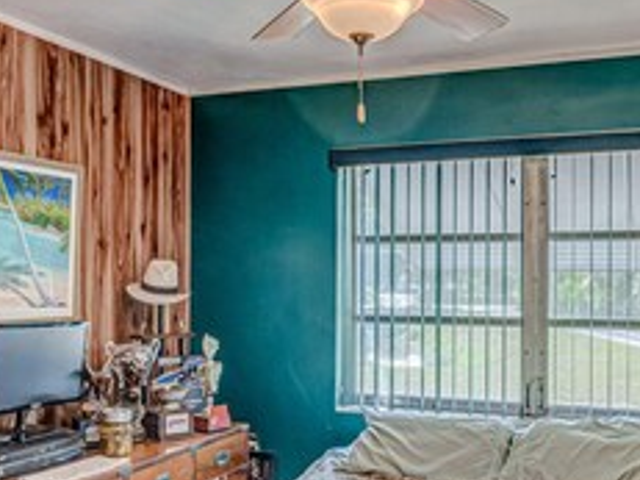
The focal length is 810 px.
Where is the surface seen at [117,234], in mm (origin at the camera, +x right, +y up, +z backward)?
(-1027, 27, -4162)

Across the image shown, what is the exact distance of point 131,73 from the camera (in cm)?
425

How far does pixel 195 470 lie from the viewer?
143 inches

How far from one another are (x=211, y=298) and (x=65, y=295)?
3.63 ft

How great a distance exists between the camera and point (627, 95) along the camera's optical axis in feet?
12.6

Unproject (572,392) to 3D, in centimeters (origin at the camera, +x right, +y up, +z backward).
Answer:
(122, -74, -390)

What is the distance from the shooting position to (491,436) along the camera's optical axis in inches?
136

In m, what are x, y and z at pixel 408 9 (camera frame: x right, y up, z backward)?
(0.24, 0.61, -2.17)

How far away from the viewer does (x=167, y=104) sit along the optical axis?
4575 mm

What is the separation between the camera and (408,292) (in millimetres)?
4272

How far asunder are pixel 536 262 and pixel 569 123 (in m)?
0.70

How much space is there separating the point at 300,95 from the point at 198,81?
0.57m

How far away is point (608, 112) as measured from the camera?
3878 mm

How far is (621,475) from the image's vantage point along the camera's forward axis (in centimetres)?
316

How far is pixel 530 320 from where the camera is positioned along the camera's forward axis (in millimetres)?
3979

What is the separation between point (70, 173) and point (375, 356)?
1805 mm

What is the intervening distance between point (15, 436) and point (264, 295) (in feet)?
5.70

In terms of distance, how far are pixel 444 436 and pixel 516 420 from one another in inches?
21.5
